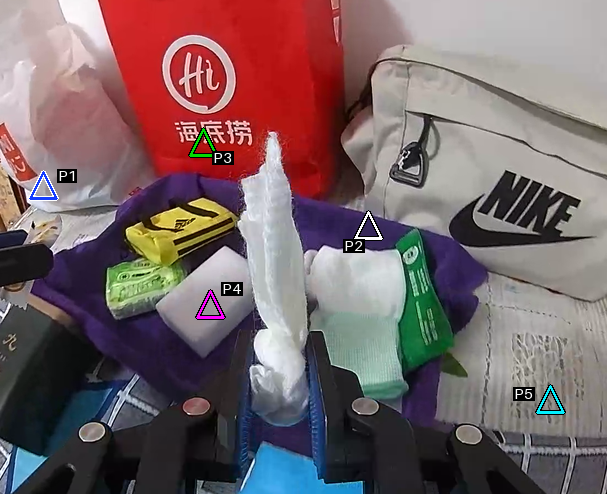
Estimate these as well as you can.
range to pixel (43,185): 34.4 cm
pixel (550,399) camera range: 19.9 cm
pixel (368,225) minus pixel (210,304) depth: 6.2 cm
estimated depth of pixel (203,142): 34.8 cm
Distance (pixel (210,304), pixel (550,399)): 28.6 cm
